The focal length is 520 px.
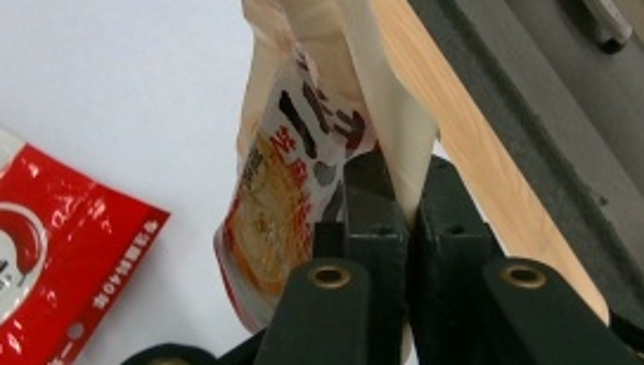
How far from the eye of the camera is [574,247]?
130.5 centimetres

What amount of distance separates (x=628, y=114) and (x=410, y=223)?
1805mm

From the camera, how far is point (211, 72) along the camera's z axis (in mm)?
386

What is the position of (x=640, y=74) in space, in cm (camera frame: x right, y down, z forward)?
(110.4, -37.3, 170.2)

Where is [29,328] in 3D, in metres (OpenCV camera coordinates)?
(-0.150, 0.075, 0.275)

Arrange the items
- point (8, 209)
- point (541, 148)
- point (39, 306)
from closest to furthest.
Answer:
point (39, 306) → point (8, 209) → point (541, 148)

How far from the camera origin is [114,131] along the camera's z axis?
1.127 feet

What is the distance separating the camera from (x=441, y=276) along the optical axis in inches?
3.01

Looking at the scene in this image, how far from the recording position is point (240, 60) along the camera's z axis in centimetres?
40.0

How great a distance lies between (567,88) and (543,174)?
0.349m

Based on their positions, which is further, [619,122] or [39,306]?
[619,122]

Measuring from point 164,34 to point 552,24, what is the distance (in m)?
1.570

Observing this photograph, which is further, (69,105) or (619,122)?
(619,122)

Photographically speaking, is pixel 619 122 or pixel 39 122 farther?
pixel 619 122

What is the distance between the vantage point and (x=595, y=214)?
1.375 metres

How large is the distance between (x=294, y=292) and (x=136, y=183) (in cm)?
29.2

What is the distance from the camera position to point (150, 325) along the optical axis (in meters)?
0.310

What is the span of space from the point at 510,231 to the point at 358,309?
0.432m

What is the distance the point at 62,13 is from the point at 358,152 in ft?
1.084

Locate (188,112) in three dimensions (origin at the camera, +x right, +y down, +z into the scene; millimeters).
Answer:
(-94, -50, 368)

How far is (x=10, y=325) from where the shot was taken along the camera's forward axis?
274mm

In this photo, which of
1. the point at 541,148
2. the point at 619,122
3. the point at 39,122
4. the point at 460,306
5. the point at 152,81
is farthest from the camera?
the point at 619,122

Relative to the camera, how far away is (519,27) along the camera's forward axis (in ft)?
5.105
